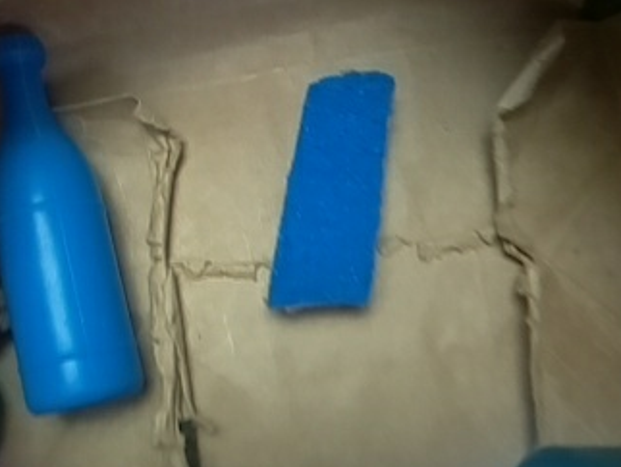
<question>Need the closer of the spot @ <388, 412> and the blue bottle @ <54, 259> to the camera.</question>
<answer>The blue bottle</answer>
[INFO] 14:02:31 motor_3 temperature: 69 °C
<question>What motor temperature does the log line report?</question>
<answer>The log reports a motor temperature of 69 °C.</answer>
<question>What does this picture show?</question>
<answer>A blue bottle and a flat blue strip lie on a creased brown surface that looks like cardboard.</answer>
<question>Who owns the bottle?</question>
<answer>Can't tell from the photo.</answer>
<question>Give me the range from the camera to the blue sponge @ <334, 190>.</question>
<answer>~180 mm</answer>
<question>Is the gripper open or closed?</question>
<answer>I can't tell, because the gripper's fingers aren't clearly visible in this photo.</answer>
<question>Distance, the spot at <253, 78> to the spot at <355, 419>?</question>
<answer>~110 mm</answer>
